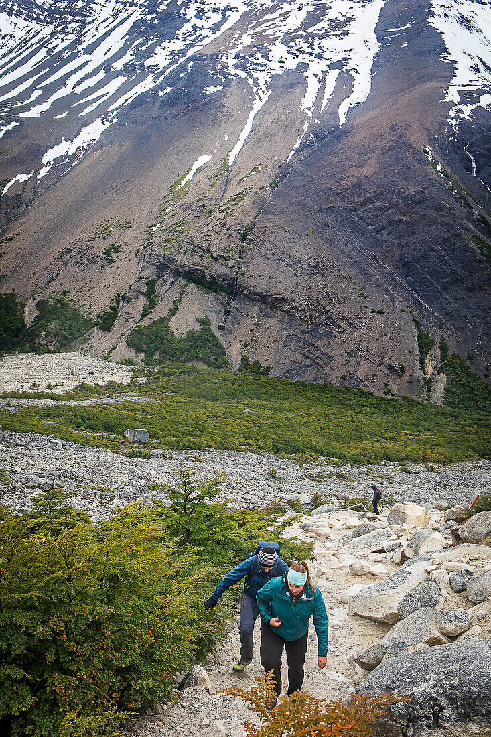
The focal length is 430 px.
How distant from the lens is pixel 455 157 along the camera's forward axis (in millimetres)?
55438

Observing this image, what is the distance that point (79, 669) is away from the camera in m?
3.38

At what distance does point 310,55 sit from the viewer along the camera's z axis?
7969 cm

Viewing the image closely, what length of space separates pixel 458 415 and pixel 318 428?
46.5 feet

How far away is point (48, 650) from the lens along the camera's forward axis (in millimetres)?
3287

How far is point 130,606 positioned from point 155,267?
170ft

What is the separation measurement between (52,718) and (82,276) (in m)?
56.1

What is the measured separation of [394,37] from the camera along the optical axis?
78625 millimetres

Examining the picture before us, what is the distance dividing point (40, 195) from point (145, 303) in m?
34.3

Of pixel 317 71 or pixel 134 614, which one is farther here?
pixel 317 71

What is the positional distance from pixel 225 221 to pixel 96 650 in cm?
5420

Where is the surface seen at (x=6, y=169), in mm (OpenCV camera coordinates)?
(-39444, -32870, 71750)

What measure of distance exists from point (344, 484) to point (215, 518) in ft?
48.3

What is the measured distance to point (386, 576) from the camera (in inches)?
331

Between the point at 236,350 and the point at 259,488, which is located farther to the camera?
the point at 236,350

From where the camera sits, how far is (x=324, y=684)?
202 inches

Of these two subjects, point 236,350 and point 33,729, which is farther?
point 236,350

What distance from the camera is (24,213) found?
6600 centimetres

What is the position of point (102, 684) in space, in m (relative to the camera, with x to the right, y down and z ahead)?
(-1.15, 2.55, 3.52)

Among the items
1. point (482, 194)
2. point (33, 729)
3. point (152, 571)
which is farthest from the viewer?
point (482, 194)

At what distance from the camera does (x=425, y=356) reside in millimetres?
41500

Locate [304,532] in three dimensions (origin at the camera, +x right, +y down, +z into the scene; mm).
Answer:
(1788, 4968, 13195)

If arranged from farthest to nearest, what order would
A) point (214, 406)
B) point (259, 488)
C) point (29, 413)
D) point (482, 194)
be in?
1. point (482, 194)
2. point (214, 406)
3. point (29, 413)
4. point (259, 488)
